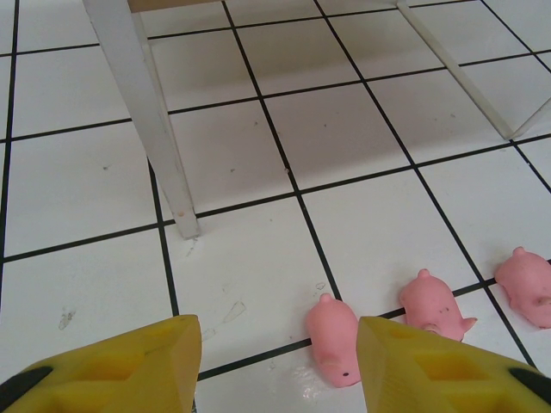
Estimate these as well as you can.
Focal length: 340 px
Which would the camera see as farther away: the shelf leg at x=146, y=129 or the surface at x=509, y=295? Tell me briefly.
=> The surface at x=509, y=295, it's more distant.
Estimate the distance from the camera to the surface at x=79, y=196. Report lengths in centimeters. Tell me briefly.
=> 23.8 cm.
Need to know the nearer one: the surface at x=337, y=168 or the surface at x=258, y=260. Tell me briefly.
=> The surface at x=258, y=260 is closer.
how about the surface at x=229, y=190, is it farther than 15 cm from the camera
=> Yep
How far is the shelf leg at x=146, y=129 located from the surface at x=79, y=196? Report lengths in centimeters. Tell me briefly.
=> approx 13.4 cm
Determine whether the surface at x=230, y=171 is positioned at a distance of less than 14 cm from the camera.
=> Nope
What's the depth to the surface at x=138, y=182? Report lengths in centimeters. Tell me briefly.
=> The camera is 24.7 cm from the surface at x=138, y=182.
